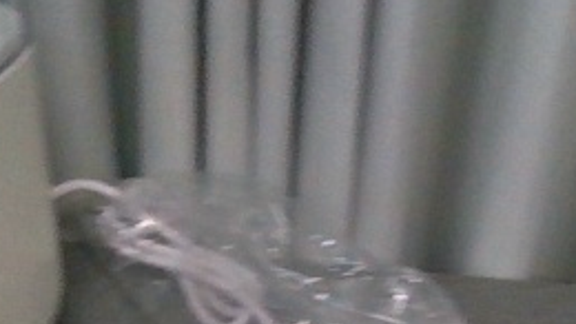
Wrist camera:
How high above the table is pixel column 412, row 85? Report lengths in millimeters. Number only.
127
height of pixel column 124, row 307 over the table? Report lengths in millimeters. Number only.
0
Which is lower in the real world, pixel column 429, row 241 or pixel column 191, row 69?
pixel column 429, row 241
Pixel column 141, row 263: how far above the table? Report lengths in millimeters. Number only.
16
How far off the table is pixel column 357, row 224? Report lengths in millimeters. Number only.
32
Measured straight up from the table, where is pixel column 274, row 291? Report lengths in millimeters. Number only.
38
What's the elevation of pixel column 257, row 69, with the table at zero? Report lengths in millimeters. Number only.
128
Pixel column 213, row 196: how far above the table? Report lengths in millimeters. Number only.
60
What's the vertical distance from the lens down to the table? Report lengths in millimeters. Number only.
279
